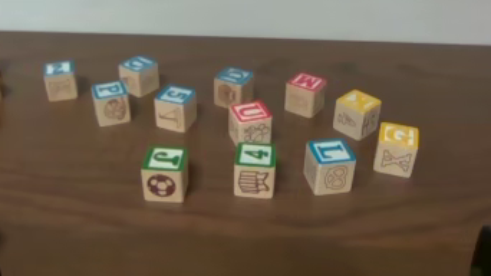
> If a robot told to pick up whichever of the cube seen at (x=256, y=157) or the block seen at (x=330, y=161) is on the right grabbed the wrong one, which did it grab?
the cube
> If the aim is to nudge the cube seen at (x=256, y=157) so it ends up nearer the block seen at (x=330, y=161), should the gripper contact the cube seen at (x=256, y=157) on its right or left side from the camera's perspective?
left
